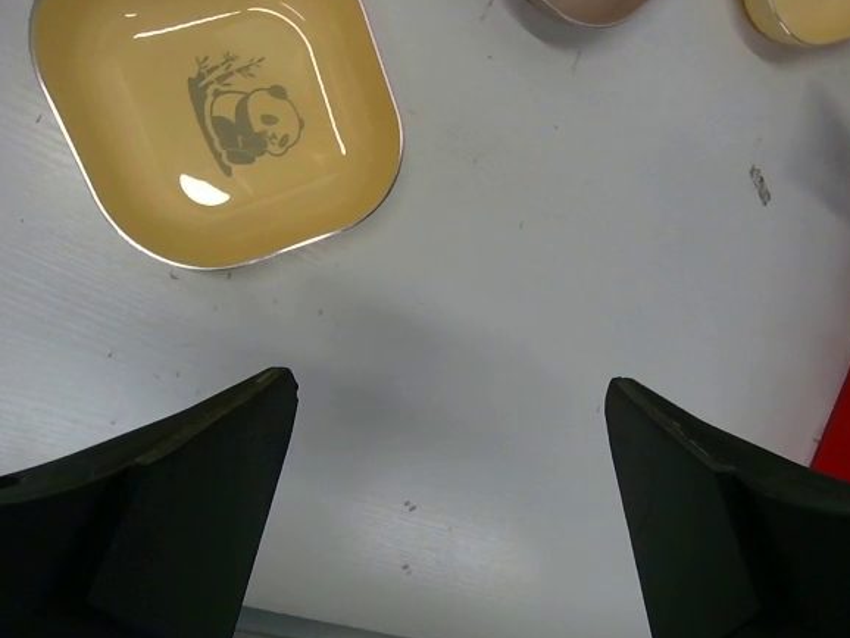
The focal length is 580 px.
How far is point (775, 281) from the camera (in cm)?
44.1
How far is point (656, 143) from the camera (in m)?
0.385
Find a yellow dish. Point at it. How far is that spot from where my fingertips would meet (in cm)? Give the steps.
Where the fingertips would meet: pixel (447, 384), depth ≈ 14.9 cm
Yellow dish: pixel (221, 97), depth ≈ 28.6 cm
Forward = object depth − fingertip depth = 28.6 − 14.9 = 13.7 cm
Right of the fingertips ≈ -11.8 cm
Down from the fingertips ≈ -12.8 cm
Straight-line distance = √(forward² + right² + down²) = √(13.7² + (-11.8)² + (-12.8)²) = 22.2 cm
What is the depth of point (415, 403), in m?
0.348
